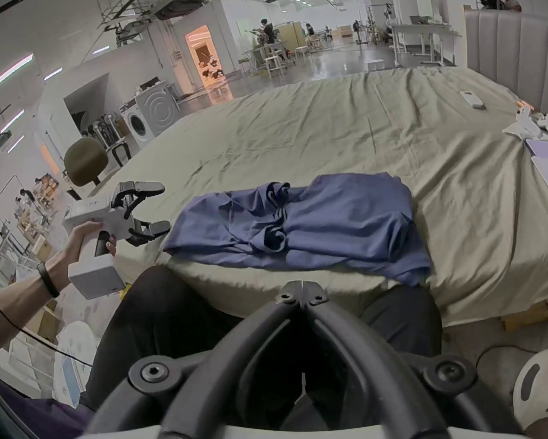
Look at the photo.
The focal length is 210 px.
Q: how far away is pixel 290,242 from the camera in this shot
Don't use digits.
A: Twelve inches.
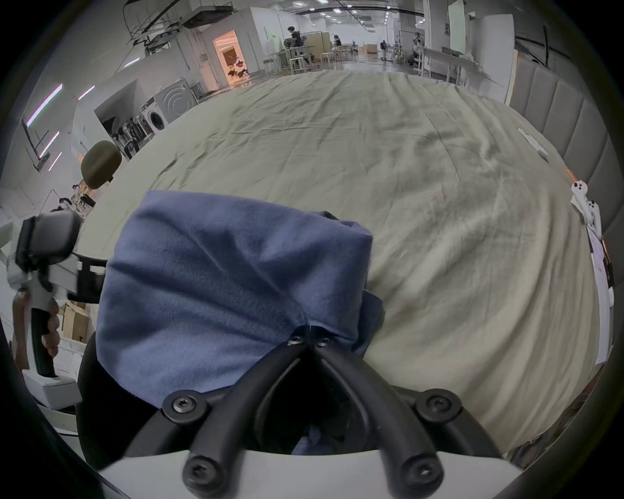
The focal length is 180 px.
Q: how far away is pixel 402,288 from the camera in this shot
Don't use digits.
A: Four inches.
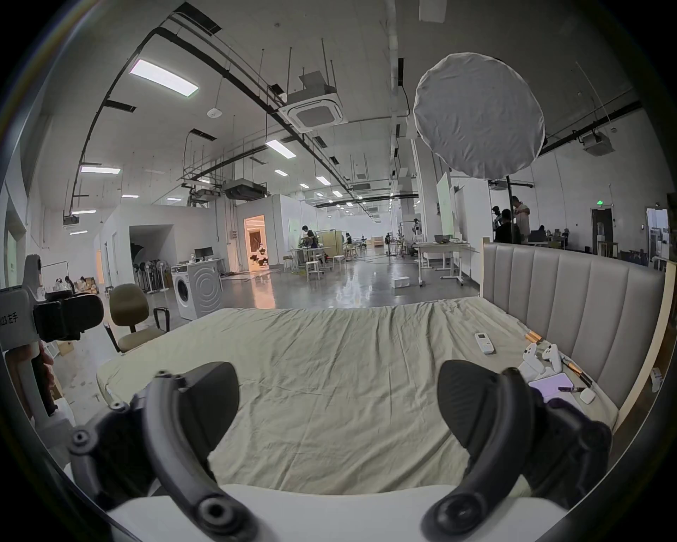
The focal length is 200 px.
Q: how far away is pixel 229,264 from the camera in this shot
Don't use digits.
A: Two hundred eighty-seven inches.
